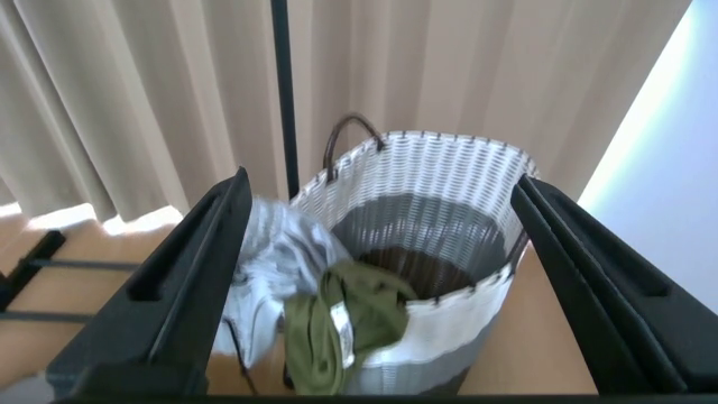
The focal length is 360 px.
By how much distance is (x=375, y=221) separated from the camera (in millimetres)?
817

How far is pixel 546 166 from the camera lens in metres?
1.01

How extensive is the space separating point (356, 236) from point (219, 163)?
43.4cm

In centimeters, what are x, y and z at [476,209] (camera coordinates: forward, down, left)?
(75.2, 1.0, -24.1)

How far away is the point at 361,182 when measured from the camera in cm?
71.0

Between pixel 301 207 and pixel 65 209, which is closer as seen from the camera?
pixel 301 207

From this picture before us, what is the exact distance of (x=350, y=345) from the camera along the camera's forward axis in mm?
357

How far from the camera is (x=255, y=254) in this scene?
40.4cm

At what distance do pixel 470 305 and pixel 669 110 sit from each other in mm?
633

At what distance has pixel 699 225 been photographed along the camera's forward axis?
673 mm

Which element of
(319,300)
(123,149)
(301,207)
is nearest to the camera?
(319,300)

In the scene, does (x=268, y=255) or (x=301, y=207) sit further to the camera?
(x=301, y=207)

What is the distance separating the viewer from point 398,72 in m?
0.82

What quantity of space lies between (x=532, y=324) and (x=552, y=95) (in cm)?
56.9

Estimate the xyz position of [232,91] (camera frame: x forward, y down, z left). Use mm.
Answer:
(826, -257, 288)

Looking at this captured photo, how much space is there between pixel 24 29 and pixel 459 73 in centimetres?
91.3

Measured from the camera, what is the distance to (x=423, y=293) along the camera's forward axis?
33.33 inches

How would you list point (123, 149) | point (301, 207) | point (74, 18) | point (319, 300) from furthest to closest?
point (123, 149)
point (74, 18)
point (301, 207)
point (319, 300)

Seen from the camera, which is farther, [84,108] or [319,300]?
[84,108]

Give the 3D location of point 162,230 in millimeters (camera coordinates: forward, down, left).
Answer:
(1044, 76, 569)

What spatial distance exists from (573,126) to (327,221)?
700 millimetres

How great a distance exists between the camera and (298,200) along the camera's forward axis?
21.40 inches

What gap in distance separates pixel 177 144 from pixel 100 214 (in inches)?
14.06
